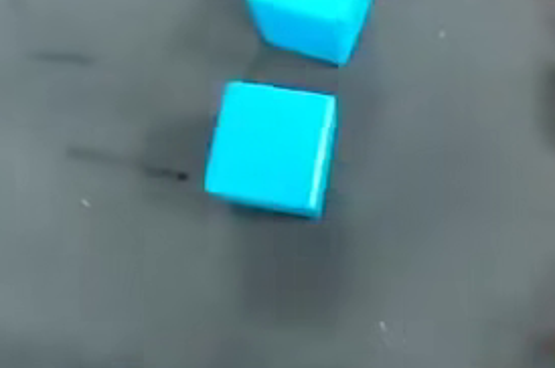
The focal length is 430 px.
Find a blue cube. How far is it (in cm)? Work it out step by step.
Location: (270, 148)
Opposite edges: (261, 206), (282, 87)
Size in pixels = √((282 − 261)² + (206 − 87)²) = 121 px
Actual size ≈ 3.2 cm
Distance from the camera = focal length × actual size ÷ size in pixels = 430 × 3.2 ÷ 121 = 11.4 cm
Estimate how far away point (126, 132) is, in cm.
14.2
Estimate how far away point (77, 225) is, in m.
0.14
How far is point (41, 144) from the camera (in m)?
0.15
